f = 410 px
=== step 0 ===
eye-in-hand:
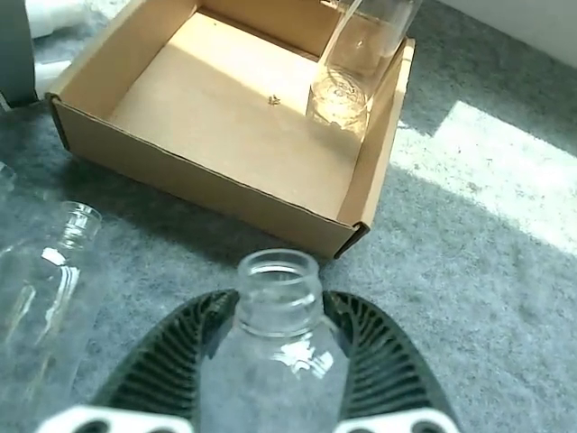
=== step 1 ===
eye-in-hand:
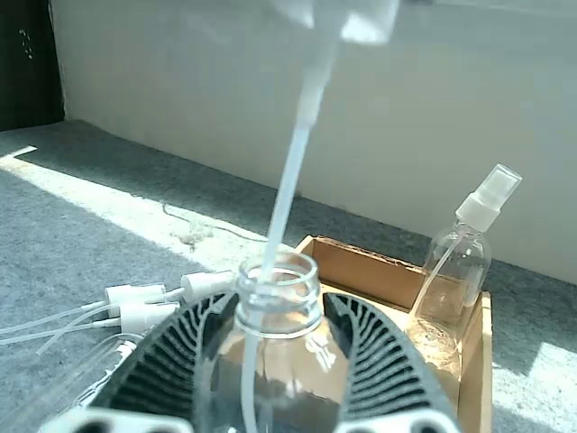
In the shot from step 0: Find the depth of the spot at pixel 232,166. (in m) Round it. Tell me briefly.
Around 0.23 m.
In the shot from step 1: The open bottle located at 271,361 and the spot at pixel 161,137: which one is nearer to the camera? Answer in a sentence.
It's the open bottle located at 271,361.
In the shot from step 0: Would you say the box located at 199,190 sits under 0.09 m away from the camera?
No.
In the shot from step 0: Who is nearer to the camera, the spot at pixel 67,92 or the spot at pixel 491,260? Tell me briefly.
Should be the spot at pixel 67,92.
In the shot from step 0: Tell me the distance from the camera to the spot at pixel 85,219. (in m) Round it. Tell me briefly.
Roughly 0.19 m.
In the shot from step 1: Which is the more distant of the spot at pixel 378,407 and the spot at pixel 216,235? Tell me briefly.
Farther: the spot at pixel 216,235
